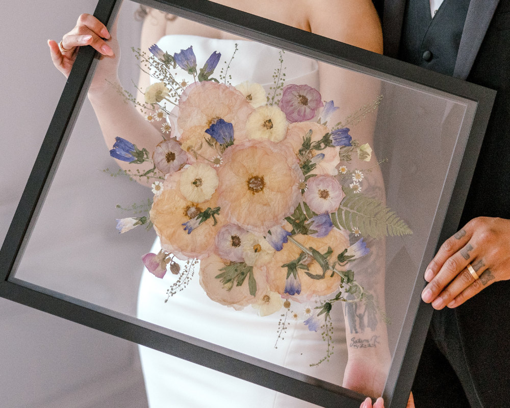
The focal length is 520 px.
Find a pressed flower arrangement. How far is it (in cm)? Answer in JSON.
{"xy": [253, 189], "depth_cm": 57.3}
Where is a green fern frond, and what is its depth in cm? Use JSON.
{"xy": [368, 217], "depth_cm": 58.1}
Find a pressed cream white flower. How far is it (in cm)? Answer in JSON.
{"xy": [267, 124], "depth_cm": 57.6}
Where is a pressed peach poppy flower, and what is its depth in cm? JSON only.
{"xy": [258, 184], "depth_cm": 57.4}
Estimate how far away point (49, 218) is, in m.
0.61
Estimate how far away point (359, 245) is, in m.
0.58
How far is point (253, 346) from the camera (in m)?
0.60
